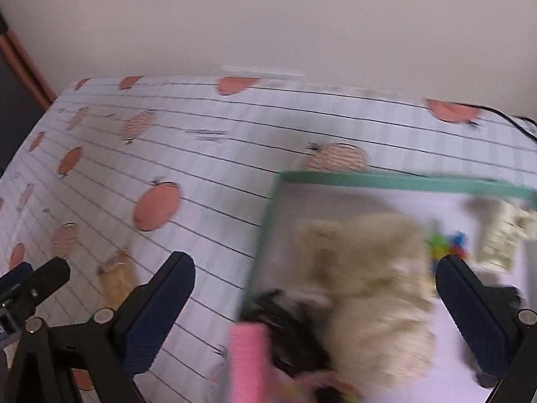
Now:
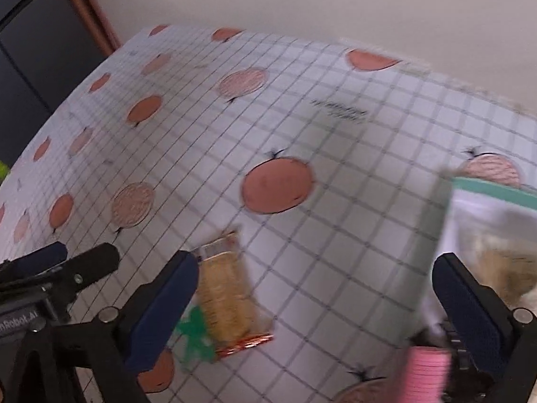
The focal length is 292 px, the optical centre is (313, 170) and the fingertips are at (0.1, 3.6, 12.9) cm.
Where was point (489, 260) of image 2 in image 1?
[311, 242]
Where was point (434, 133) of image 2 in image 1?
[281, 137]
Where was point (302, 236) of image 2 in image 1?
[173, 243]
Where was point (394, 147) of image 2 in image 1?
[245, 157]
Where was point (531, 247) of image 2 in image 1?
[358, 225]
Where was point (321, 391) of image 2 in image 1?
[197, 370]
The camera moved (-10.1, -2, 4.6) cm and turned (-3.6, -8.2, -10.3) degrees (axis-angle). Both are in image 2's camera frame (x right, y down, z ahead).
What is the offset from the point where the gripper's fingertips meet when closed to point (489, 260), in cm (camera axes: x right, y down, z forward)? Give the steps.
Match in image 1: (311, 242)
Lens distortion: too large to triangulate
Depth by eye ≈ 16.8 cm
Right of the camera ≈ 12.2 cm
Down from the camera ≈ 6.2 cm
Offset = (right, down, depth) - fingertips = (12.2, 6.2, 16.8) - (0.1, 3.6, 12.9) = (12.1, 2.6, 3.9) cm
Between the fingers? no
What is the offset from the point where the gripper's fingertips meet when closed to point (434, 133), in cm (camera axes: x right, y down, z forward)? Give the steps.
Match in image 1: (281, 137)
Lens distortion: too large to triangulate
Depth by eye ≈ 26.9 cm
Right of the camera ≈ 11.9 cm
Down from the camera ≈ -3.7 cm
Offset = (right, down, depth) - fingertips = (11.9, -3.7, 26.9) - (0.1, 3.6, 12.9) = (11.8, -7.3, 14.0) cm
Between the fingers? no
